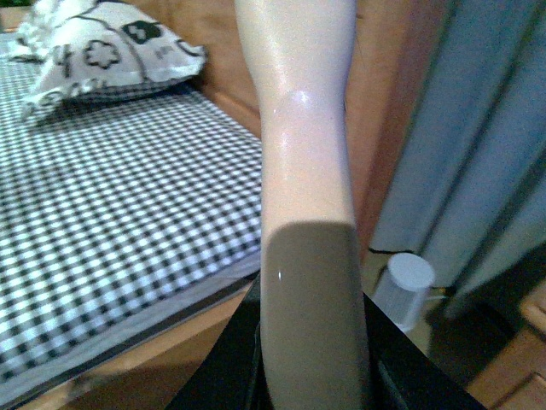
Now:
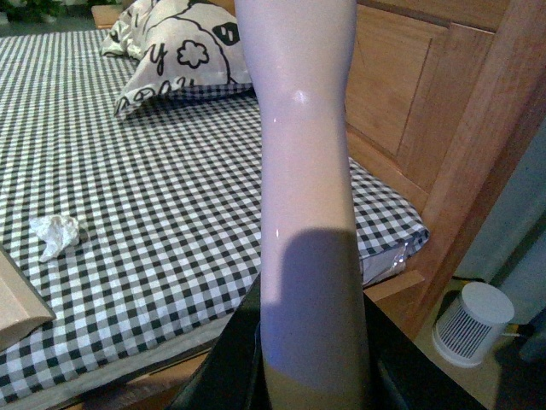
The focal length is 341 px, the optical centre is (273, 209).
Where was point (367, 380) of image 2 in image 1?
on the gripper
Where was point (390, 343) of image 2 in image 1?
on the gripper
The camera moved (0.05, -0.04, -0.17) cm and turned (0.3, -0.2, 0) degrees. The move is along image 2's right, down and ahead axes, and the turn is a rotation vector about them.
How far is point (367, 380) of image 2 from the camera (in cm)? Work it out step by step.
In image 1: it moves with the camera, so can't triangulate
Depth by eye ≈ 7.0 cm
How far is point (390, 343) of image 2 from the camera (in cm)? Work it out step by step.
In image 1: it moves with the camera, so can't triangulate
Depth by eye ≈ 7.0 cm
